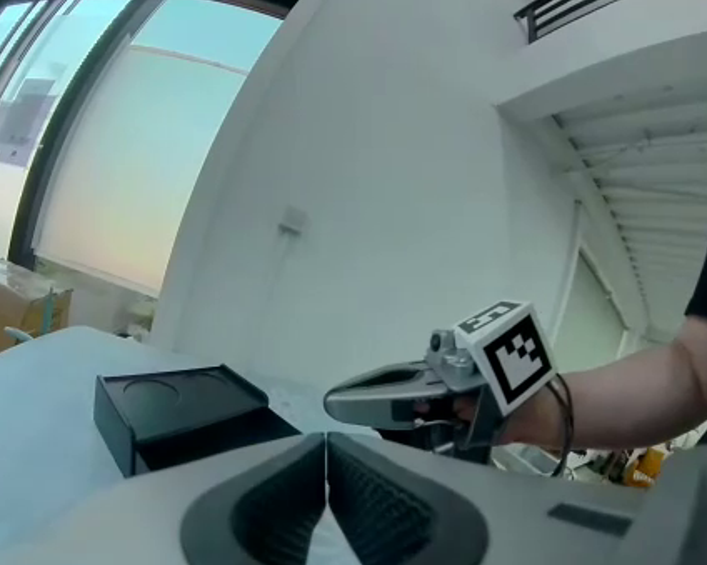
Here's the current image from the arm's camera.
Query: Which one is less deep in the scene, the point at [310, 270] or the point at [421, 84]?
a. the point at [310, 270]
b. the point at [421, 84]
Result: a. the point at [310, 270]
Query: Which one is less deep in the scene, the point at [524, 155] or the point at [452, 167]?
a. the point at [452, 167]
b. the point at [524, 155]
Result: a. the point at [452, 167]
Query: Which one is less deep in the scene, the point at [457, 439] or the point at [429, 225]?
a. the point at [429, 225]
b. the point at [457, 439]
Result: b. the point at [457, 439]
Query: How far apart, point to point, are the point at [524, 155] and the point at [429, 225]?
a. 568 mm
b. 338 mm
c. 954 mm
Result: c. 954 mm
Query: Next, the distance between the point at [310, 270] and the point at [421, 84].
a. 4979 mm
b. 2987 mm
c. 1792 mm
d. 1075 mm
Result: d. 1075 mm
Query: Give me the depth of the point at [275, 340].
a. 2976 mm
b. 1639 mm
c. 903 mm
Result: c. 903 mm
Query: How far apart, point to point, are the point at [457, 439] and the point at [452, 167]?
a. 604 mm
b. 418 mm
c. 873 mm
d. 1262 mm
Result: d. 1262 mm
